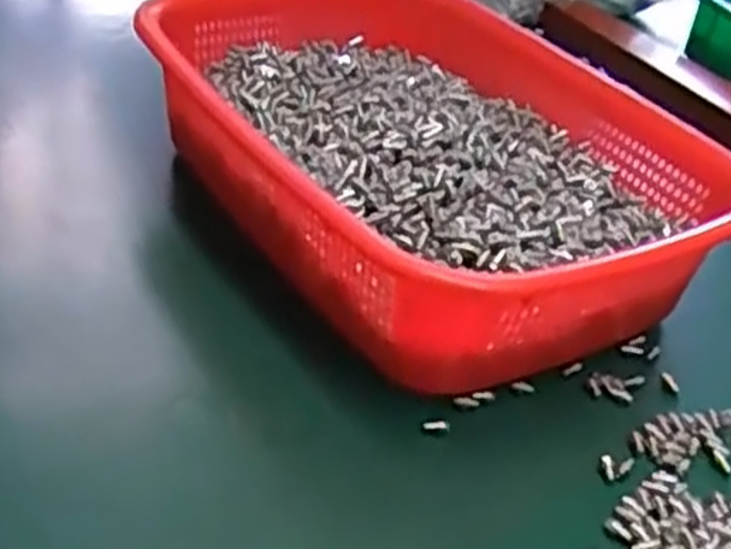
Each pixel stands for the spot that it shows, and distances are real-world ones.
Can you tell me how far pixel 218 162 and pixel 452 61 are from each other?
20.2cm

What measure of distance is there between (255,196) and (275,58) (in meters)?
0.122

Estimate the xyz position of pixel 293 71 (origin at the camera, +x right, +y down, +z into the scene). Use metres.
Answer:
(-0.038, -0.108, 0.515)

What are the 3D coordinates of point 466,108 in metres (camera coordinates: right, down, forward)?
(0.052, -0.085, 0.494)

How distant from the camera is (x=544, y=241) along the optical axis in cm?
40.9

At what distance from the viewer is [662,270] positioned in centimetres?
38.3

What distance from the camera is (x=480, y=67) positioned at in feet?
1.950

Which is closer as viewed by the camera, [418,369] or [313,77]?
[418,369]

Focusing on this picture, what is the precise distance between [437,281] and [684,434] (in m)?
0.131

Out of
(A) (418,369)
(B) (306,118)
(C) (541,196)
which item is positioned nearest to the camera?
(A) (418,369)

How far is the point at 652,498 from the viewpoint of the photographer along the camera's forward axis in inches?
13.92

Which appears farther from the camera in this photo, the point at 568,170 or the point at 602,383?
the point at 568,170

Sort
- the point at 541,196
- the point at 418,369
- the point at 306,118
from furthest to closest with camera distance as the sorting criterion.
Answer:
1. the point at 306,118
2. the point at 541,196
3. the point at 418,369

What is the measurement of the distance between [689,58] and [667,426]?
0.422 m

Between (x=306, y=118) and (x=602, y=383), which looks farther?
(x=306, y=118)

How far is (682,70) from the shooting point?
2.364 ft

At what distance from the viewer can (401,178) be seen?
431 millimetres

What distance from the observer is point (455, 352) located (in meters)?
0.365

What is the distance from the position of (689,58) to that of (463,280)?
0.475 metres

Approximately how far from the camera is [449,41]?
0.586 m

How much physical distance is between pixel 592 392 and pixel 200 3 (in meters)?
0.287

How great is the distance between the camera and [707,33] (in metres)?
0.720

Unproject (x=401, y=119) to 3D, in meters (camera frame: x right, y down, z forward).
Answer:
(0.018, -0.075, 0.467)
